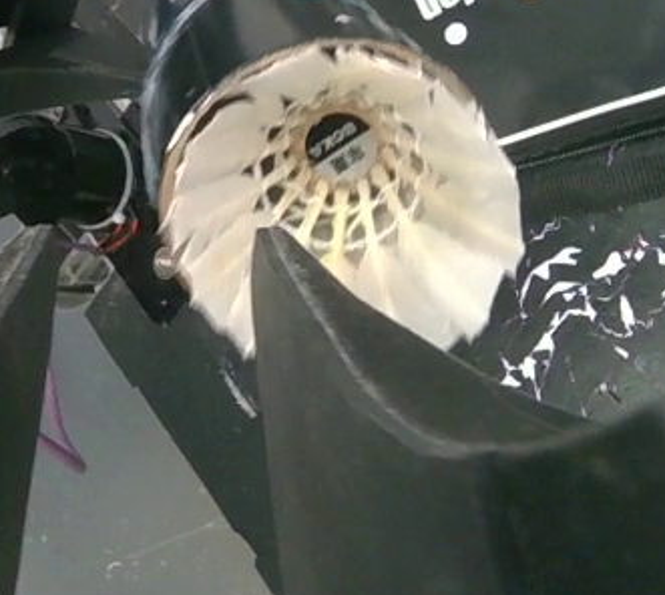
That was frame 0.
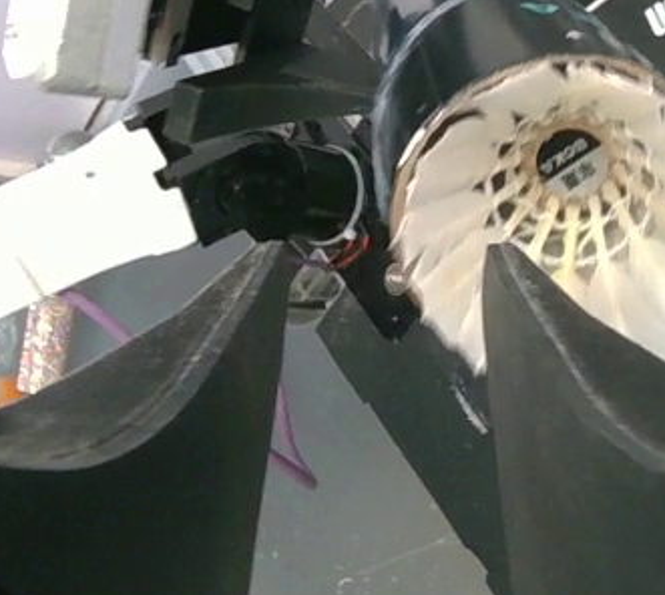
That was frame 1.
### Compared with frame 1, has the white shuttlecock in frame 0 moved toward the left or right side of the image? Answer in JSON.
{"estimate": "left"}

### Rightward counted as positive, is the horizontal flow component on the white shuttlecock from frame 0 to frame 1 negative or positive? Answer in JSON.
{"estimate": "positive"}

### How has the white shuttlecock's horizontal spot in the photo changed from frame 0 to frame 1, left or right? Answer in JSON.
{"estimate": "right"}

